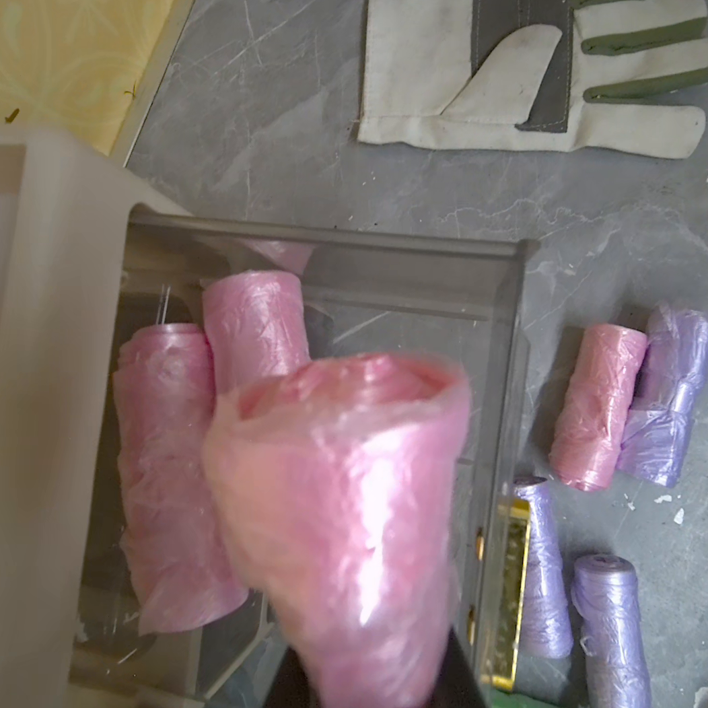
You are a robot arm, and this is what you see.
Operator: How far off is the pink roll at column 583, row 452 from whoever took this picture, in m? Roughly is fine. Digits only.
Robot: 0.29
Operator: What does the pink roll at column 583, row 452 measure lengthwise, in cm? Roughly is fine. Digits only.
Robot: 10
